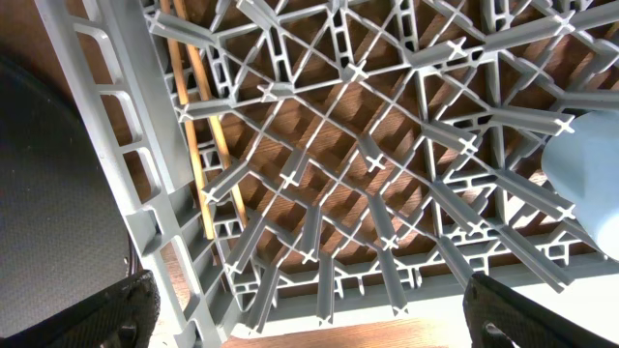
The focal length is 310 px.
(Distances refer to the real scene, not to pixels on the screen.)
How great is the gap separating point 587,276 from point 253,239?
280 mm

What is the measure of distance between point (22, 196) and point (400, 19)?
398mm

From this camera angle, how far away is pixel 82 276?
34.1 centimetres

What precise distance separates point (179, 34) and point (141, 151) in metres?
0.088

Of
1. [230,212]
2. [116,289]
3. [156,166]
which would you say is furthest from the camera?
[230,212]

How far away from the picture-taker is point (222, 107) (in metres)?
0.243

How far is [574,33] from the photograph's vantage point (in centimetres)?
23.2

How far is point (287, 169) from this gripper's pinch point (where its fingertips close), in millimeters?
116

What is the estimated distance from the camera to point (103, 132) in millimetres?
190

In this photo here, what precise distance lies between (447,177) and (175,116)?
0.769 ft

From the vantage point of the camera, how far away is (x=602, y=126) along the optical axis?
0.202 metres

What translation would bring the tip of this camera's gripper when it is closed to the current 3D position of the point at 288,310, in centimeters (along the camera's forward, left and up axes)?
(21.3, 1.7, -10.0)

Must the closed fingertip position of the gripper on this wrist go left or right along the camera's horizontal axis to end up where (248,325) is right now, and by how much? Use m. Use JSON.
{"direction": "left", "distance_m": 0.043}

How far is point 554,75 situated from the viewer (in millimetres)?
246

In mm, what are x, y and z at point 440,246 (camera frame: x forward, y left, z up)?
(269, -115, -63)

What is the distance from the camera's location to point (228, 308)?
293 mm

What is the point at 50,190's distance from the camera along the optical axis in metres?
0.315

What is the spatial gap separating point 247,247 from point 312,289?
11.3 centimetres

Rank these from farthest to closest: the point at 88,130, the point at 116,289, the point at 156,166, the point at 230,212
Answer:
the point at 230,212
the point at 156,166
the point at 88,130
the point at 116,289

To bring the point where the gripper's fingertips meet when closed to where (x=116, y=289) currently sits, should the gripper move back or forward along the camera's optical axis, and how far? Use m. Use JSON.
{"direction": "back", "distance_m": 0.017}

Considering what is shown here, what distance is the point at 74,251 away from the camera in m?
0.333

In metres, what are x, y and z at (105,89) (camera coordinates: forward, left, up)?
(0.200, 0.129, 0.054)

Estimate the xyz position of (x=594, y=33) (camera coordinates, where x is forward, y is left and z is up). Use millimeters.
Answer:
(229, -211, 103)

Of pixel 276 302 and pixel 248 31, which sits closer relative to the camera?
pixel 248 31

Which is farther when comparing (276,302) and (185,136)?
(276,302)

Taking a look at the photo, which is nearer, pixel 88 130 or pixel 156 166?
pixel 88 130

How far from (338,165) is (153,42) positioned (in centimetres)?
18.4
